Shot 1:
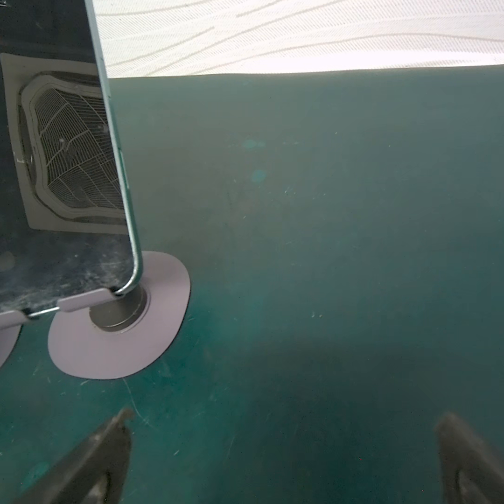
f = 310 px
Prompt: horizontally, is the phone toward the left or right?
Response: Left.

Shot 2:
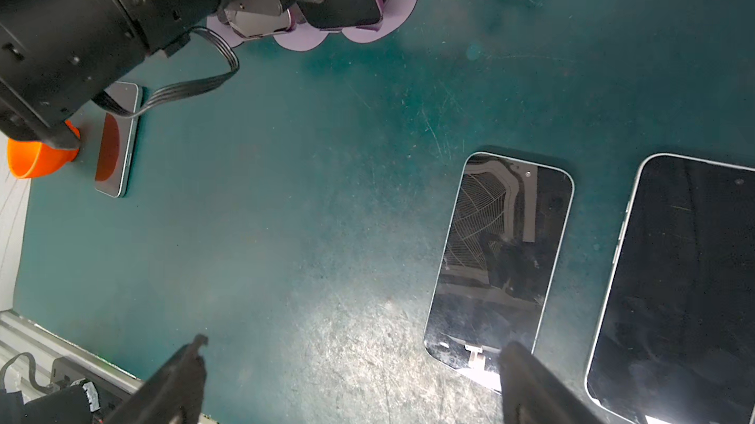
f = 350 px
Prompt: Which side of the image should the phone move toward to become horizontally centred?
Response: Left.

